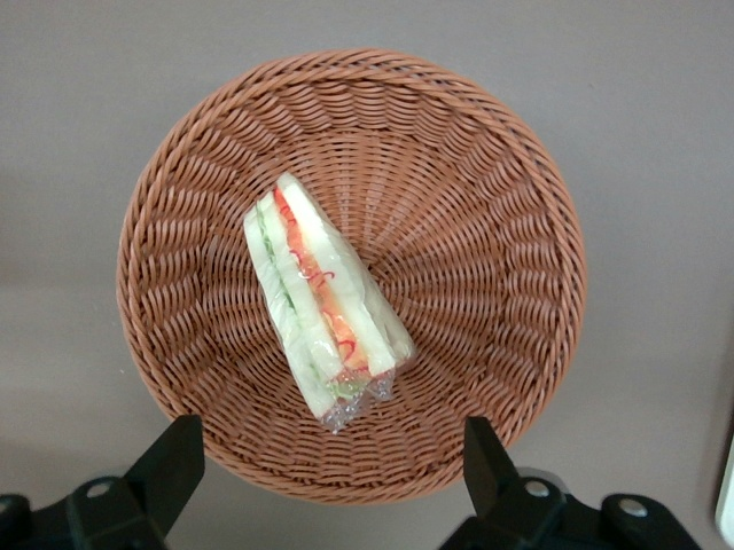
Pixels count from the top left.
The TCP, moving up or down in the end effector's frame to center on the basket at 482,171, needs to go 10 centimetres up.
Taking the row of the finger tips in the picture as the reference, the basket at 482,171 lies above it.
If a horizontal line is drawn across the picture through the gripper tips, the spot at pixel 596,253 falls above it.
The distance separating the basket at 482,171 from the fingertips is 20 centimetres.
